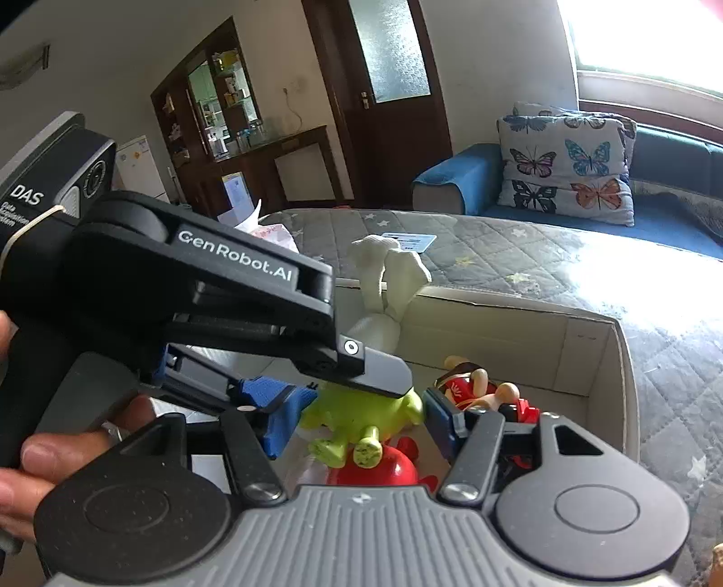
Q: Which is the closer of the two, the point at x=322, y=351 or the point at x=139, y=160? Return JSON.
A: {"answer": "point at x=322, y=351"}
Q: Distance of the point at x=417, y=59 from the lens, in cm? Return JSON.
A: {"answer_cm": 180}
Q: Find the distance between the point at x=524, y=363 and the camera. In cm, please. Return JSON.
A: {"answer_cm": 21}
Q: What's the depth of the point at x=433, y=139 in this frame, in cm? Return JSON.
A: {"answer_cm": 197}
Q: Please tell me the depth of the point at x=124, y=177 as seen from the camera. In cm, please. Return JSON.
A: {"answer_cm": 304}
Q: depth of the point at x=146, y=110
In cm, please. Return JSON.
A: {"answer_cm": 317}
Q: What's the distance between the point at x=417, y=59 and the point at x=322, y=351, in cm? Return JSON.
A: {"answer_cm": 247}
